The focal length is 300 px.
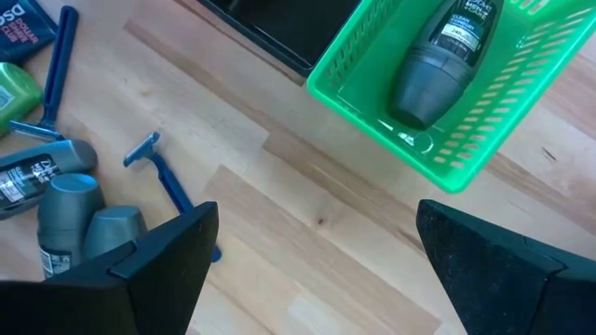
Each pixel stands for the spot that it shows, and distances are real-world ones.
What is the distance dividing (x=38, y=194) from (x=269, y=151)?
19.3cm

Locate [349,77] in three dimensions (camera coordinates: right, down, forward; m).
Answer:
(0.040, -0.068, 0.232)

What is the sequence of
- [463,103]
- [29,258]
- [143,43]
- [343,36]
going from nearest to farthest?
[343,36] < [463,103] < [143,43] < [29,258]

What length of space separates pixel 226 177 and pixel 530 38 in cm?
24.5

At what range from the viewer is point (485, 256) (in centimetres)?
7.5

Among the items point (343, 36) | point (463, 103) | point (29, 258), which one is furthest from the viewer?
point (29, 258)

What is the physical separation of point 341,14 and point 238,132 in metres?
0.121

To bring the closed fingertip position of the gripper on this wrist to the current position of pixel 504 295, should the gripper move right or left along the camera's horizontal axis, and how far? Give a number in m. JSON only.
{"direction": "right", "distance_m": 0.038}

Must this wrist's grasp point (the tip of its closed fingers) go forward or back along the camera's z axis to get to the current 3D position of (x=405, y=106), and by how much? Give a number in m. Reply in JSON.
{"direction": "forward", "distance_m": 0.084}

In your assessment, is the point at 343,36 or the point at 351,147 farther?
the point at 351,147

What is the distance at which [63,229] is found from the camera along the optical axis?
0.228m

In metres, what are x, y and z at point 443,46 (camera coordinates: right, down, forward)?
(0.090, -0.074, 0.185)

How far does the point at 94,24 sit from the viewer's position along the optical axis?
25.7 centimetres

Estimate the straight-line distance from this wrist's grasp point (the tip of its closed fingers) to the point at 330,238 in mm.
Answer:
142

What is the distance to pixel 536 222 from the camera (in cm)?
22.5

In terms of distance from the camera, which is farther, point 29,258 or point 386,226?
point 29,258

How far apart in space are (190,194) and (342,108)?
0.492 ft

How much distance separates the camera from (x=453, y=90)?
0.605 ft

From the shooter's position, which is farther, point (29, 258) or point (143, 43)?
point (29, 258)

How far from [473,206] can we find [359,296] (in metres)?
0.113

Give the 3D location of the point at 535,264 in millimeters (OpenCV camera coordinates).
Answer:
(49, 20, 62)

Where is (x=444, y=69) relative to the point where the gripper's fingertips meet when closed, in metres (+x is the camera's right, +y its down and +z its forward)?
(0.079, -0.078, 0.074)

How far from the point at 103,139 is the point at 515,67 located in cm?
32.4

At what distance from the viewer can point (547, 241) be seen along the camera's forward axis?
22.5 centimetres

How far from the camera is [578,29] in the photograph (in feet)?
0.546

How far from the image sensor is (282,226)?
0.814 feet

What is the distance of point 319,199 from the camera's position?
0.243m
